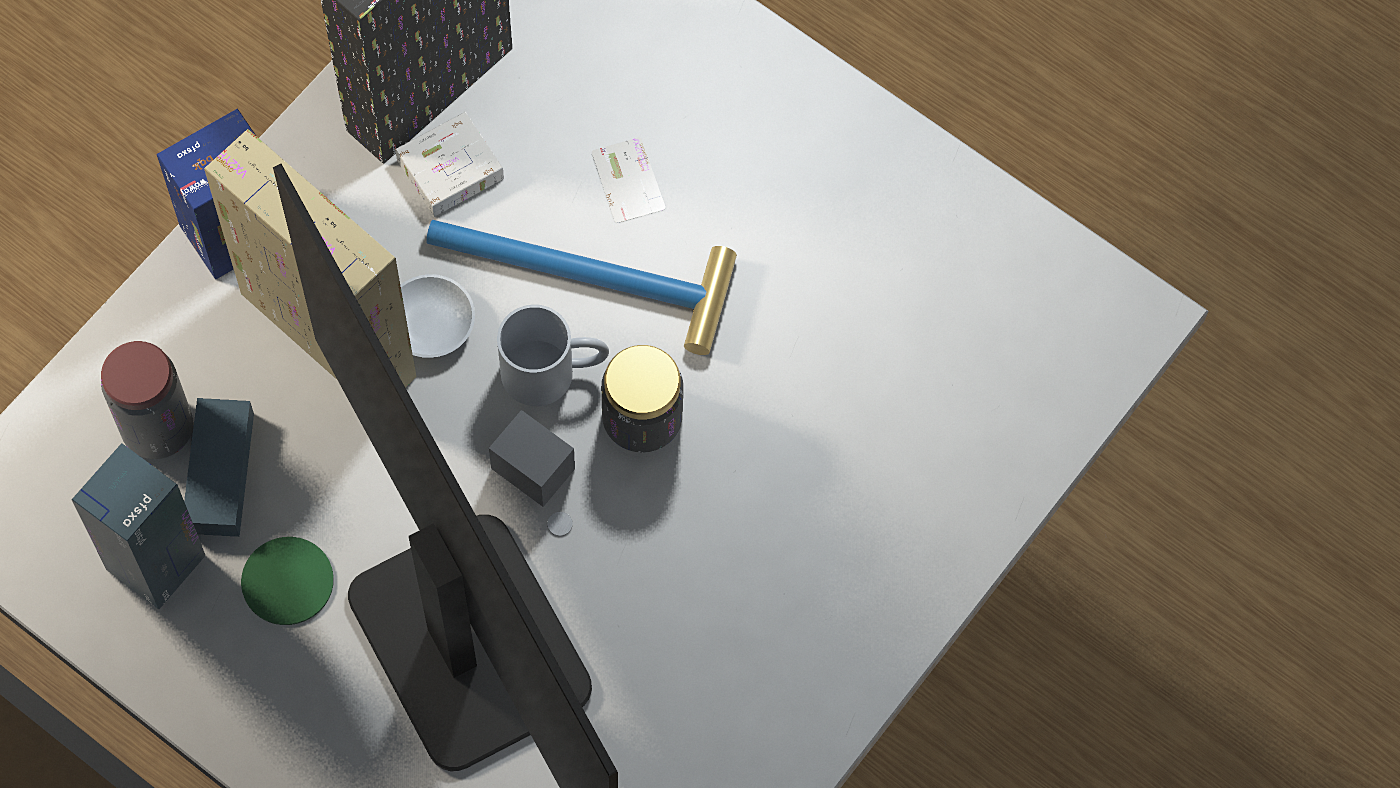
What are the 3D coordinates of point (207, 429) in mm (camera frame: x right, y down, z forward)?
(-480, 35, 2994)

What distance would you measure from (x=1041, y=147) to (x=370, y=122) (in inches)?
52.23

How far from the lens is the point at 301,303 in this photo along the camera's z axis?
2.93 metres

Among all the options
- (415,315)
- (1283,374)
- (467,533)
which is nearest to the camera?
(467,533)

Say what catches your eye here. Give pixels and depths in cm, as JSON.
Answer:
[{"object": "card", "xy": [628, 180], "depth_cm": 314.0}, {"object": "coin", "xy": [559, 523], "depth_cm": 299.8}]

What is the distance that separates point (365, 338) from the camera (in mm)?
2541

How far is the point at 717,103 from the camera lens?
3.18m

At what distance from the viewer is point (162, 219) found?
407.0 centimetres

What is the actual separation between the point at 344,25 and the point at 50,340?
1.24m

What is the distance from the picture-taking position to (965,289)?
10.178 ft

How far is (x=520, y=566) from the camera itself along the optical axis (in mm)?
2972

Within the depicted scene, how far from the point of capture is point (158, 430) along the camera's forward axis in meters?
2.95

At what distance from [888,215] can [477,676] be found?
639mm

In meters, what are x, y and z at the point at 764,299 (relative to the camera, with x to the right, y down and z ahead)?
(0.065, -0.095, 3.094)

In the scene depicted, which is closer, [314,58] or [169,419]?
[169,419]

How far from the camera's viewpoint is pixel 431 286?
308.0cm

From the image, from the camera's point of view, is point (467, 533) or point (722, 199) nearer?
point (467, 533)

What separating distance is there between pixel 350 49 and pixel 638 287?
0.38 m
